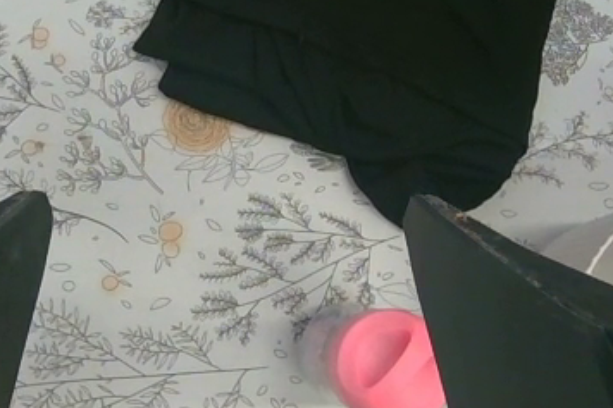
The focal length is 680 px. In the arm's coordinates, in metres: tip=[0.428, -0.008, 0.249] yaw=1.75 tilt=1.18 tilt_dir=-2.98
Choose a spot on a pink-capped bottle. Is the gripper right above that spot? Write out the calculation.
Pink-capped bottle: pixel (371, 358)
Going straight down, the gripper lands at: (218, 288)
Error right in the picture ~ 0.053 m
Error up in the picture ~ -0.034 m
Picture right, in the arm's axes = (cos(yaw), sin(yaw)) = (cos(1.75), sin(1.75)) = (-0.178, 0.984)
Picture up, in the arm's axes = (-sin(yaw), cos(yaw)) = (-0.984, -0.178)
Move = error right * picture right + error up * picture up = 0.053 * (-0.178, 0.984) + (-0.034) * (-0.984, -0.178) = (0.024, 0.058) m
Goal = tip + move = (0.428, -0.008) + (0.024, 0.058) = (0.452, 0.050) m
Length of the move = sqrt(0.024**2 + 0.058**2) = 0.063 m
Lined up (within 0.02 m)? 0.063 >= 0.02, so no
